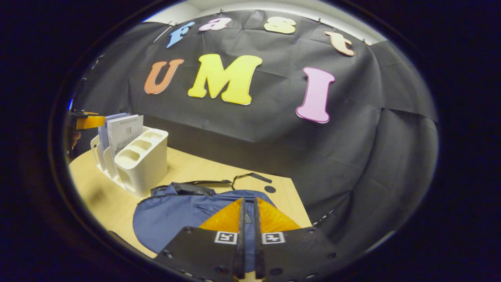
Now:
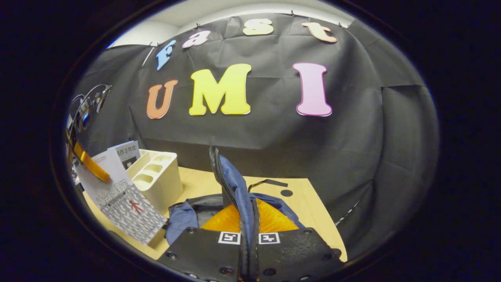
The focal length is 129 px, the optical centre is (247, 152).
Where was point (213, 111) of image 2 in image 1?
[212, 96]
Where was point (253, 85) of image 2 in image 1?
[259, 79]
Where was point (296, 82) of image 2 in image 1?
[302, 85]
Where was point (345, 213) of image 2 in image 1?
[320, 218]
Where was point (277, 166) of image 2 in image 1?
[263, 161]
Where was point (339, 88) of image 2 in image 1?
[341, 99]
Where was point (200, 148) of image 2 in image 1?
[191, 130]
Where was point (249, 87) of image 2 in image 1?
[255, 80]
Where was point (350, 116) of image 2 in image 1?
[345, 127]
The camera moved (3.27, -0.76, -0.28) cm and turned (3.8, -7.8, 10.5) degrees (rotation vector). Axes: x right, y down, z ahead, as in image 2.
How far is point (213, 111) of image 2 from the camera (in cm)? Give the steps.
Same point in image 1: (212, 96)
Lens distortion: too large to triangulate
Depth ≈ 62.0 cm
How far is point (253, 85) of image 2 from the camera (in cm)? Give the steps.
Same point in image 1: (259, 79)
Lens distortion: too large to triangulate
Depth ≈ 53.5 cm
